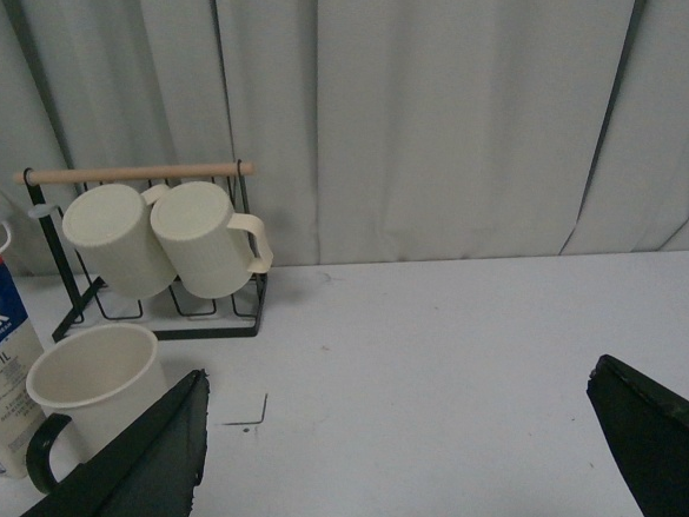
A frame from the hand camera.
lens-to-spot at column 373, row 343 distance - 509 millimetres
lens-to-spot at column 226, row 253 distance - 448 millimetres
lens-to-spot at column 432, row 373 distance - 466 millimetres
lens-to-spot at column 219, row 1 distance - 445 millimetres
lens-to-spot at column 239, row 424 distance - 415 millimetres
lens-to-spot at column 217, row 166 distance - 482 millimetres
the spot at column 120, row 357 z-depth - 404 millimetres
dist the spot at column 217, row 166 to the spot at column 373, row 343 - 249 millimetres
